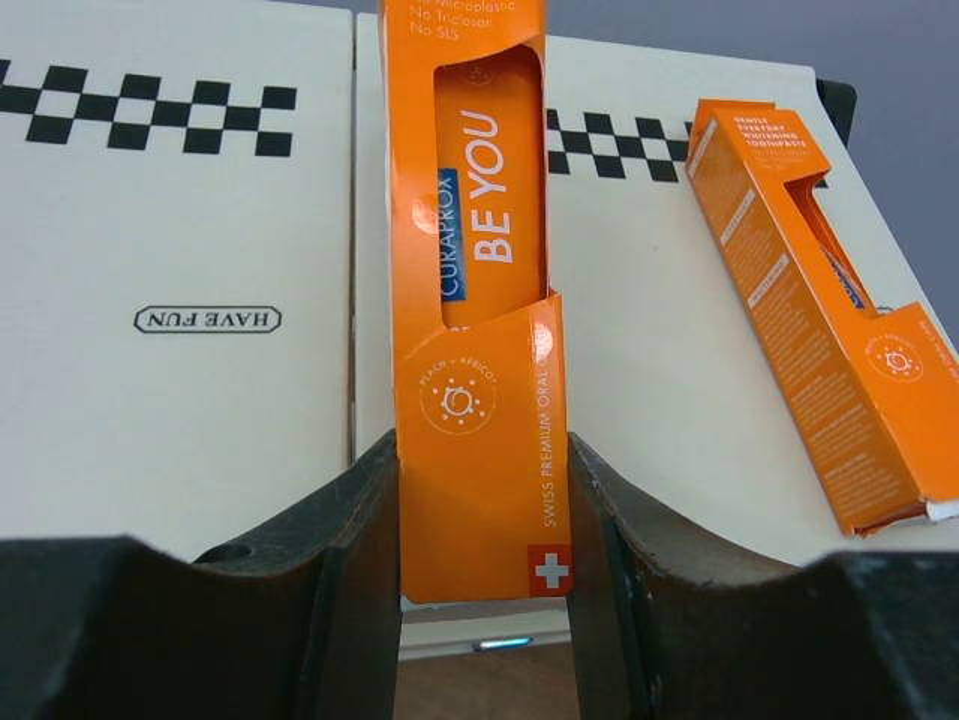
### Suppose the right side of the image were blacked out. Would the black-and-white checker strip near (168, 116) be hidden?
no

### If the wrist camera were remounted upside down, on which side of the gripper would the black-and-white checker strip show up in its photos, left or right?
right

